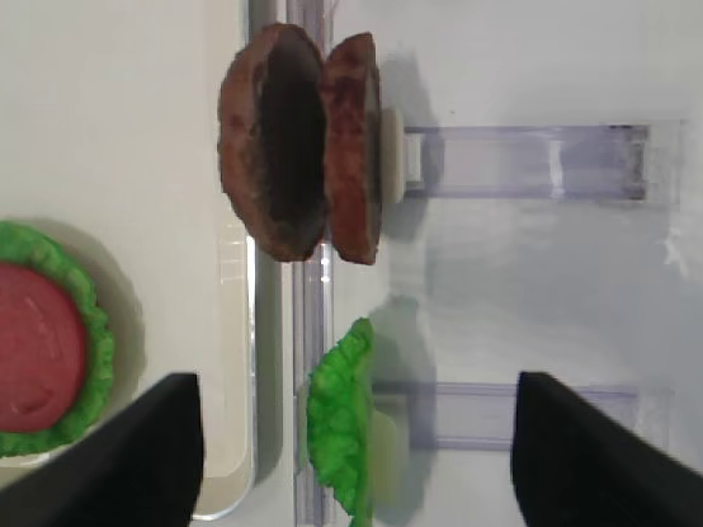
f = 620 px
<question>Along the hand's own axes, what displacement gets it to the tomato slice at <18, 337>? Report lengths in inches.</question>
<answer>left: 6.3in, then down: 2.5in, then forward: 6.5in</answer>
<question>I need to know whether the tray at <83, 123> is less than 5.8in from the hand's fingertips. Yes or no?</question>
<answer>no</answer>
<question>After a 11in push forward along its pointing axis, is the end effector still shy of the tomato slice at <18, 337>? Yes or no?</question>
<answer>no</answer>
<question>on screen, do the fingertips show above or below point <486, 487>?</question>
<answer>above</answer>
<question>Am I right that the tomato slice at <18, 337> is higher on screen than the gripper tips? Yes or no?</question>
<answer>yes</answer>
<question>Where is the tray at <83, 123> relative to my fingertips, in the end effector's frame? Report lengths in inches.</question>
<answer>left: 5.4in, then up: 1.1in, then forward: 8.7in</answer>
